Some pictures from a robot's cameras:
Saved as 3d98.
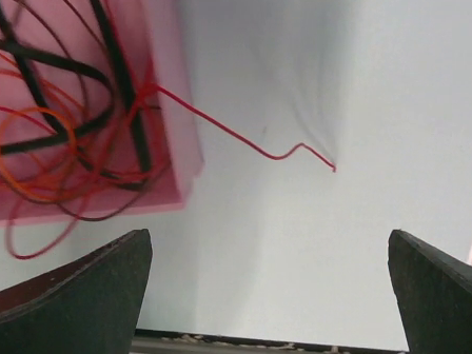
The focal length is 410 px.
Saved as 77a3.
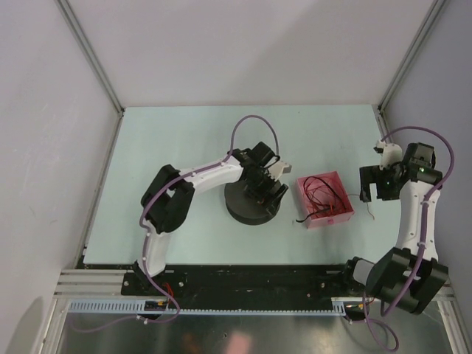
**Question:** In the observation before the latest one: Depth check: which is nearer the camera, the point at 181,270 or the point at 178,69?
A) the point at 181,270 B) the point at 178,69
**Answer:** B

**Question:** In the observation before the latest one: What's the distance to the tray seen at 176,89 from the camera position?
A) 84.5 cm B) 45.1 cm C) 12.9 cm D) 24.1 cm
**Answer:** D

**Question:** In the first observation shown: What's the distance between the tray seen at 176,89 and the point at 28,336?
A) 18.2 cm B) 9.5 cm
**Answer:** A

